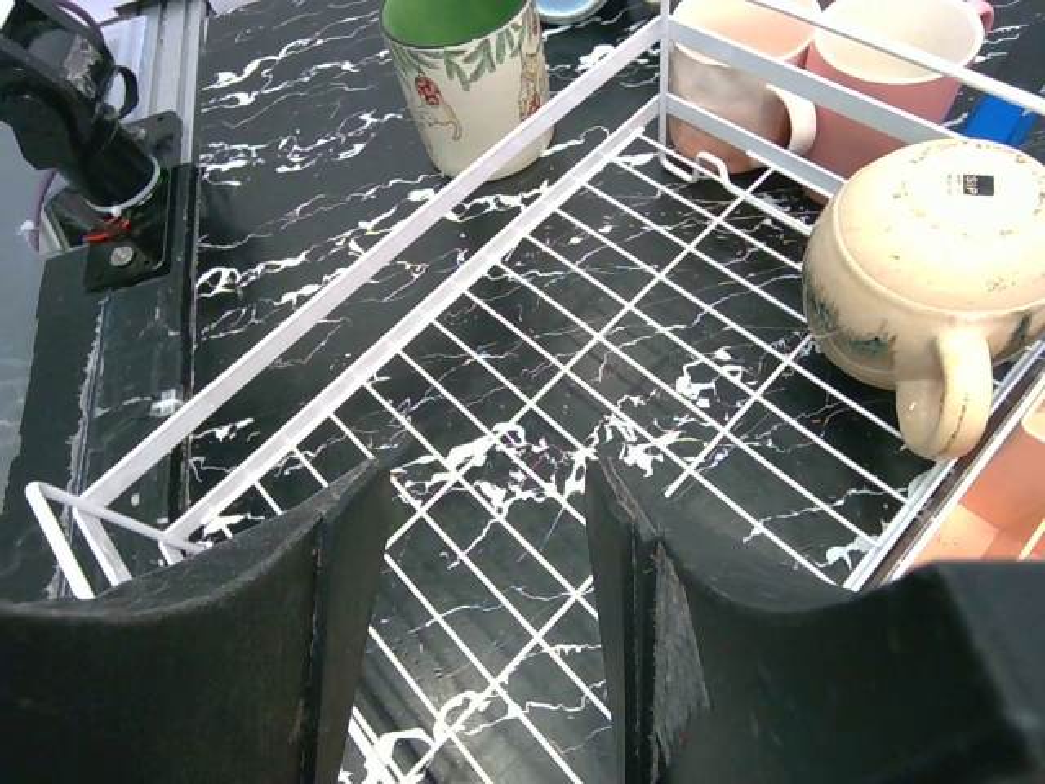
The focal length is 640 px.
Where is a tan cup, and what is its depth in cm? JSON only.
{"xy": [730, 93], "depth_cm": 38.1}
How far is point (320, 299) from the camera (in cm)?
31.1
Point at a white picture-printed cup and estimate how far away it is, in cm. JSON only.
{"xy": [469, 90], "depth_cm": 41.6}
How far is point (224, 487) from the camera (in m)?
0.335
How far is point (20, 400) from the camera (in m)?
0.463
